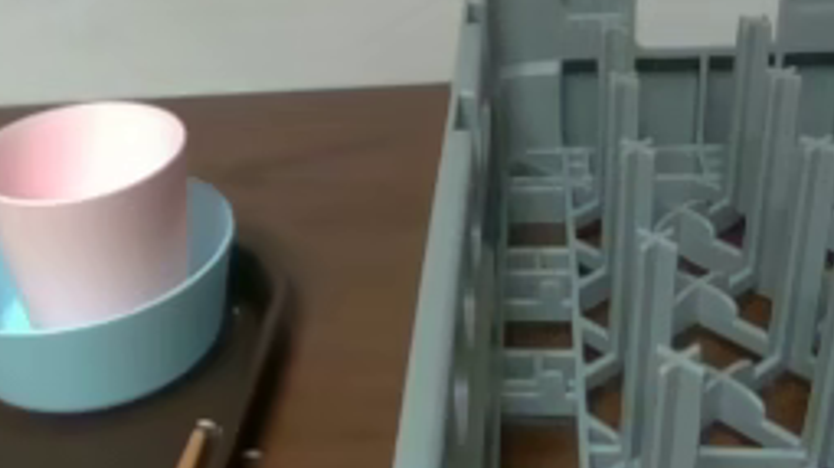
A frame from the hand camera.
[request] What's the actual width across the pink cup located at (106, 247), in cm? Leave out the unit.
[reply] 6.6
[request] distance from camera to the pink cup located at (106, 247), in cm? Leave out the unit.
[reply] 35.0
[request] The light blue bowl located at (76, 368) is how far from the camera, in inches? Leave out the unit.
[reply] 14.2
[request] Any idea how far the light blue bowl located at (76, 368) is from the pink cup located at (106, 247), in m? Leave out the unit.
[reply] 0.044
